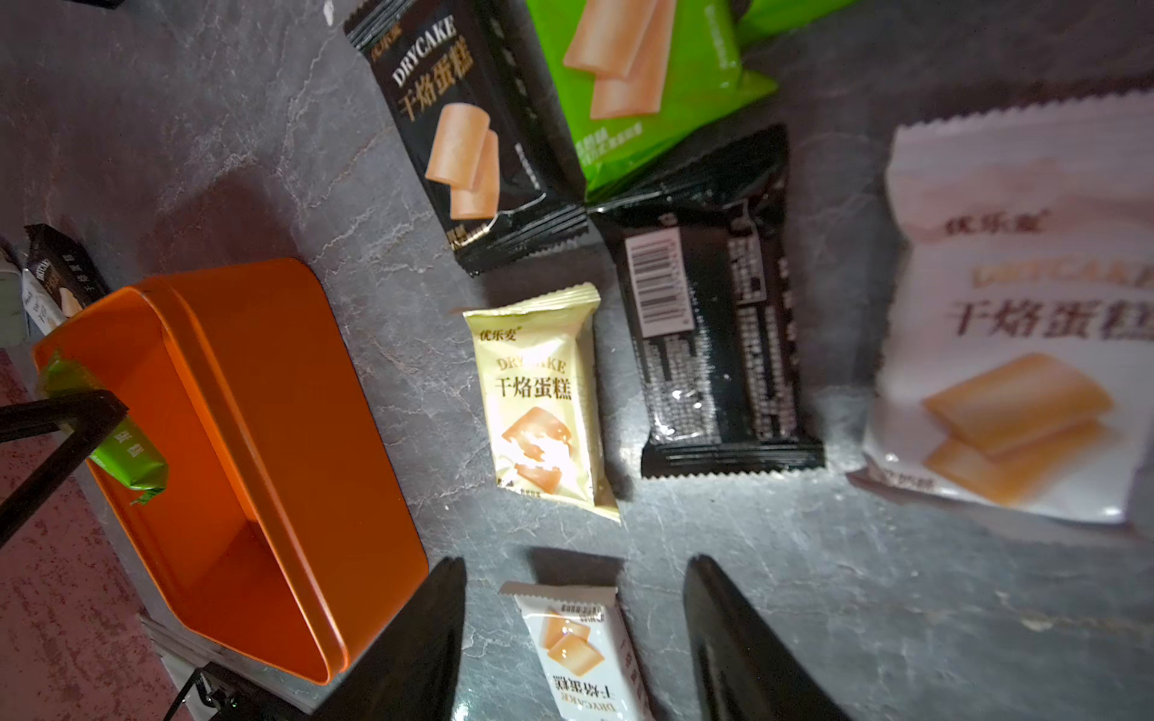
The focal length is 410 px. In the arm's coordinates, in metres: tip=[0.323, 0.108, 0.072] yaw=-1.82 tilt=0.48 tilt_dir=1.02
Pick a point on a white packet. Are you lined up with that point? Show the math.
White packet: at (574, 622)
Where the gripper would land: (635, 471)
Gap right in the image ≈ -0.023 m
Gap up in the image ≈ -0.076 m
Image right, in the arm's axes = (cos(yaw), sin(yaw)) = (cos(-1.82), sin(-1.82)) = (-0.247, -0.969)
Image up, in the arm's axes = (-sin(yaw), cos(yaw)) = (0.969, -0.247)
Move = gap right · image right + gap up · image up = -0.023 · (-0.247, -0.969) + (-0.076) · (0.969, -0.247) = (-0.068, 0.041) m
Goal = tip + move = (0.323, 0.108) + (-0.068, 0.041) = (0.255, 0.149) m
Length of the move = √((-0.068)² + 0.041²) = 0.079 m
Lined up (within 0.02 m)? 0.079 ≥ 0.02, so no
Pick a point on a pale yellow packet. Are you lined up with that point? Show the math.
Pale yellow packet: at (531, 336)
Where the gripper would land: (635, 471)
Gap right in the image ≈ -0.038 m
Gap up in the image ≈ 0.040 m
Image right, in the arm's axes = (cos(yaw), sin(yaw)) = (cos(-1.82), sin(-1.82)) = (-0.247, -0.969)
Image up, in the arm's axes = (-sin(yaw), cos(yaw)) = (0.969, -0.247)
Move = gap right · image right + gap up · image up = -0.038 · (-0.247, -0.969) + 0.040 · (0.969, -0.247) = (0.048, 0.027) m
Goal = tip + move = (0.323, 0.108) + (0.048, 0.027) = (0.371, 0.135) m
Length of the move = √(0.048² + 0.027²) = 0.055 m
Lined up (within 0.02 m)? 0.055 ≥ 0.02, so no
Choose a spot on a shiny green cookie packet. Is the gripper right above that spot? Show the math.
Shiny green cookie packet: at (126, 456)
Where the gripper would land: (635, 471)
Gap right in the image ≈ -0.254 m
Gap up in the image ≈ -0.037 m (measured in the arm's xy plane; from this camera angle, the point appears above the landing spot)
Image right, in the arm's axes = (cos(yaw), sin(yaw)) = (cos(-1.82), sin(-1.82)) = (-0.247, -0.969)
Image up, in the arm's axes = (-sin(yaw), cos(yaw)) = (0.969, -0.247)
Move = gap right · image right + gap up · image up = -0.254 · (-0.247, -0.969) + (-0.037) · (0.969, -0.247) = (0.027, 0.255) m
Goal = tip + move = (0.323, 0.108) + (0.027, 0.255) = (0.350, 0.363) m
Length of the move = √(0.027² + 0.255²) = 0.256 m
Lined up (within 0.02 m)? 0.256 ≥ 0.02, so no
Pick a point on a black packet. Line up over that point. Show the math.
Black packet: at (691, 231)
Where the gripper would land: (635, 471)
Gap right in the image ≈ 0.011 m
Gap up in the image ≈ 0.073 m
Image right, in the arm's axes = (cos(yaw), sin(yaw)) = (cos(-1.82), sin(-1.82)) = (-0.247, -0.969)
Image up, in the arm's axes = (-sin(yaw), cos(yaw)) = (0.969, -0.247)
Move = gap right · image right + gap up · image up = 0.011 · (-0.247, -0.969) + 0.073 · (0.969, -0.247) = (0.068, -0.029) m
Goal = tip + move = (0.323, 0.108) + (0.068, -0.029) = (0.391, 0.079) m
Length of the move = √(0.068² + (-0.029)²) = 0.074 m
Already lined up (within 0.02 m)? 0.074 ≥ 0.02, so no
